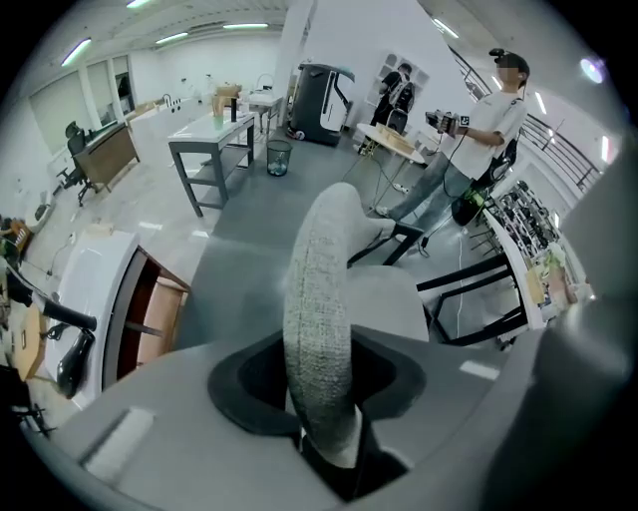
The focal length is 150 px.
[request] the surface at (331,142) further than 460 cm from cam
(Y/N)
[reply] N
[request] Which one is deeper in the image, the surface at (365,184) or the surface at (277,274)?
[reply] That's the surface at (365,184).
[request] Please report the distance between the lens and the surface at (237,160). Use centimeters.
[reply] About 111.6 cm from the camera.
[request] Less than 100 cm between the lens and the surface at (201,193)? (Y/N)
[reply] N
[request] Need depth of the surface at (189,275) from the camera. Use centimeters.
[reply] Roughly 97.0 cm from the viewpoint.
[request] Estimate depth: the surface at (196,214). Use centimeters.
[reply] 119.0 cm from the camera.
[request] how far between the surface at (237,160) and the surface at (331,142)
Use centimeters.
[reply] Estimated: 147.8 cm.
